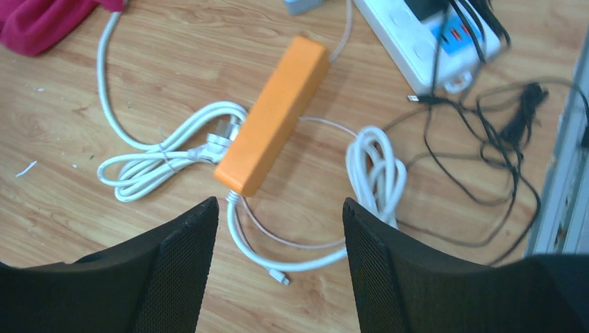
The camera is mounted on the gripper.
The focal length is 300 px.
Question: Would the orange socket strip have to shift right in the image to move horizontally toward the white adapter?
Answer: yes

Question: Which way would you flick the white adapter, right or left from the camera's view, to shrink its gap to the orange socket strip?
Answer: left

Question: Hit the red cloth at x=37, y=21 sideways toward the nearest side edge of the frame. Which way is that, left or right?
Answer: left

